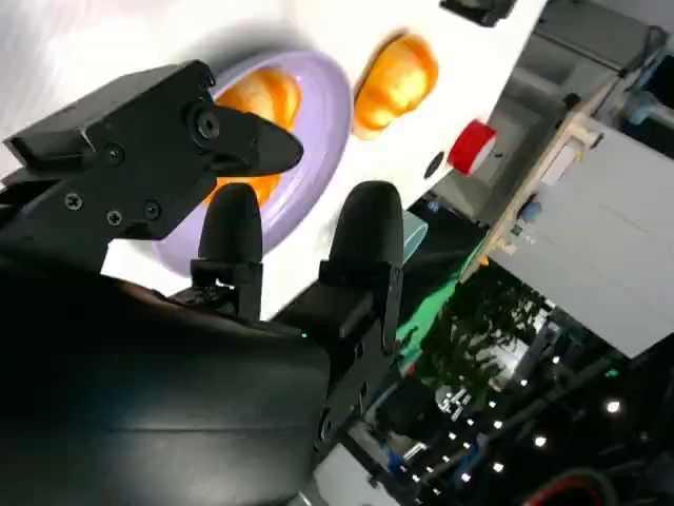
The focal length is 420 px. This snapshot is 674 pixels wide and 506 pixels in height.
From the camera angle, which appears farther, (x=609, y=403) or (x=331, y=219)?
(x=609, y=403)

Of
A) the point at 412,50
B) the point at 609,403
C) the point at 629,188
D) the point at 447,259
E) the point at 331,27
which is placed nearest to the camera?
the point at 331,27

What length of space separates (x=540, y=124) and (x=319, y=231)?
82.84 inches

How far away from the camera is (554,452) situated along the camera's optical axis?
4.600 meters

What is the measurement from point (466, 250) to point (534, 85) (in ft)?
4.836

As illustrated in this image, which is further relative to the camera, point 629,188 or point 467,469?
point 467,469

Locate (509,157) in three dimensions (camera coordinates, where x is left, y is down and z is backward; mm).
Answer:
(-955, -553, -2285)

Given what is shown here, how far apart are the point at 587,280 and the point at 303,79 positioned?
2.846 m

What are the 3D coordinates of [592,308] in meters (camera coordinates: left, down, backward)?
(-1.703, 0.343, -2.732)

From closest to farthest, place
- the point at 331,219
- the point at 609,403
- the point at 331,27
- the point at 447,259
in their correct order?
the point at 331,27, the point at 331,219, the point at 447,259, the point at 609,403

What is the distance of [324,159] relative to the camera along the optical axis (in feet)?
1.268

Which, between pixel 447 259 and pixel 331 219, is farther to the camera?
pixel 447 259

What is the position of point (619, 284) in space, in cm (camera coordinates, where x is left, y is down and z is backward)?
(-173.1, 16.6, -250.5)

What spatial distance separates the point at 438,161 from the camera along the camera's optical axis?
76.2 centimetres

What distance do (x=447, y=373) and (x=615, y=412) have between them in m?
1.756

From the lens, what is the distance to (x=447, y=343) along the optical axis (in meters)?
4.620

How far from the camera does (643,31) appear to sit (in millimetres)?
2247

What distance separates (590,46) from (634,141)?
603 mm

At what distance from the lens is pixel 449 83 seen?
0.559 m

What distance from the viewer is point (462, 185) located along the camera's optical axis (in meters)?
2.466

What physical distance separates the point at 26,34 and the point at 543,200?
2.701 m

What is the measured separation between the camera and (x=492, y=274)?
4.473 m

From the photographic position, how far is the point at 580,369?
14.963ft
